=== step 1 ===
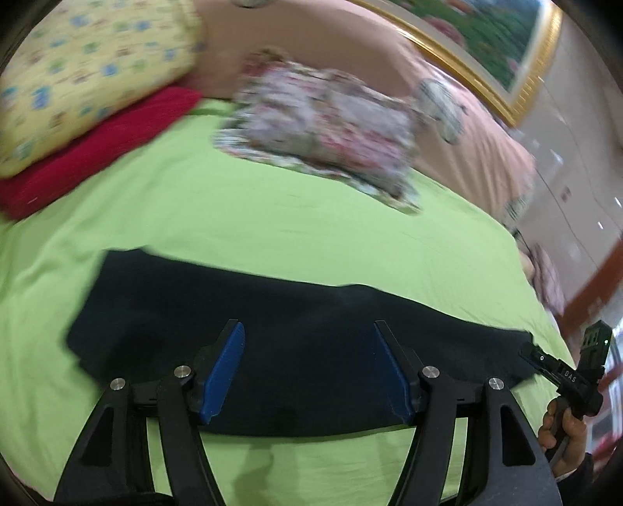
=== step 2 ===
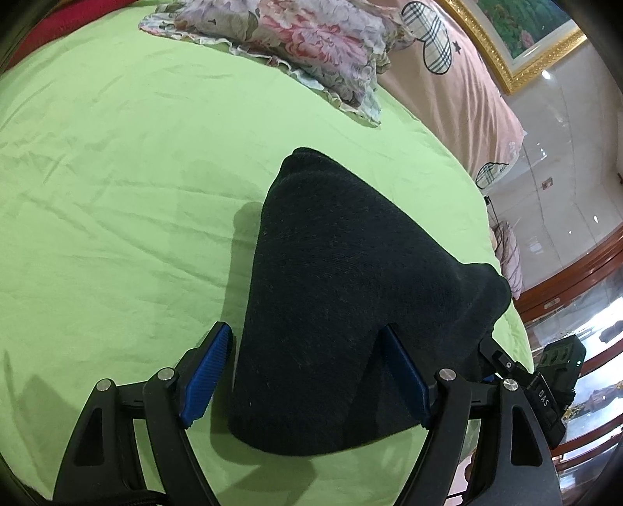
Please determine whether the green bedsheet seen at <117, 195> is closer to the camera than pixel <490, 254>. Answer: yes
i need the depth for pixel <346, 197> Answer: 12.2 cm
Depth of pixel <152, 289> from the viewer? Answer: 10.7 cm
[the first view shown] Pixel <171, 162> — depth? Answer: 30.5 cm
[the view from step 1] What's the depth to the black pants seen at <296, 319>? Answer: 20.4 cm
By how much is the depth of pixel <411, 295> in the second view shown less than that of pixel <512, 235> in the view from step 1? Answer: 64.8 cm
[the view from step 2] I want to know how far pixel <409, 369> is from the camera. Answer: 7.9 cm
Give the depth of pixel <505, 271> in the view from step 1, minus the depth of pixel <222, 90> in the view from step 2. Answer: 32.2 cm
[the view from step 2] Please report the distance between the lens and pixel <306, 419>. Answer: 9.4 cm
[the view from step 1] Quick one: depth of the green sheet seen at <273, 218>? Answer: 31.0 cm
